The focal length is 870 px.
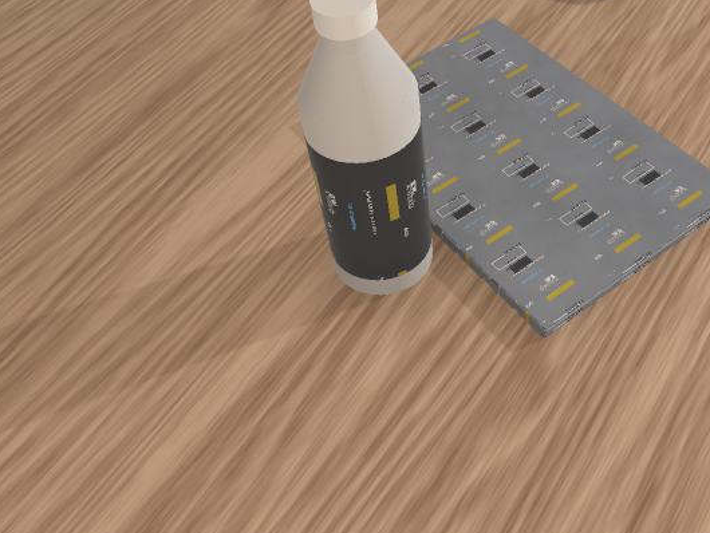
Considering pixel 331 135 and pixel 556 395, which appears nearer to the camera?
pixel 331 135

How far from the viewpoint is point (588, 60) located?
63.3 centimetres

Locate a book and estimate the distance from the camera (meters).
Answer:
[548, 176], 0.555 meters

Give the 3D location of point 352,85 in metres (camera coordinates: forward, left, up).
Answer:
(0.410, 0.001, 0.086)

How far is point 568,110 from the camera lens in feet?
1.935

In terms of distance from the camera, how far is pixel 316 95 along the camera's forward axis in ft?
1.382

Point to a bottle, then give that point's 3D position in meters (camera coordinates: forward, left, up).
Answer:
(365,143), at (0.426, -0.005, 0.060)

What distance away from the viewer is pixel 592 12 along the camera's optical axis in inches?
26.25

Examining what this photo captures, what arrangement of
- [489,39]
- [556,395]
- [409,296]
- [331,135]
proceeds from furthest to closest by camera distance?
[489,39]
[409,296]
[556,395]
[331,135]

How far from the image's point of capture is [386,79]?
0.415m

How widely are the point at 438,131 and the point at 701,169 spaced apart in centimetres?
17.4

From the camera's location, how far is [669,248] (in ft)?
1.701

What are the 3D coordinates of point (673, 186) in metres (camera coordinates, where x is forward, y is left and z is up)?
(0.537, -0.201, 0.050)

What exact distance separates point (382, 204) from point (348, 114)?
0.063m

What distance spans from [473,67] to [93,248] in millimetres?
293

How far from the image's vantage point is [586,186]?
0.546 meters

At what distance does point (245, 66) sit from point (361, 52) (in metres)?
0.289

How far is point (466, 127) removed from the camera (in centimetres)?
59.1

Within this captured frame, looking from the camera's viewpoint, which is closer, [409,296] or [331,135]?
[331,135]
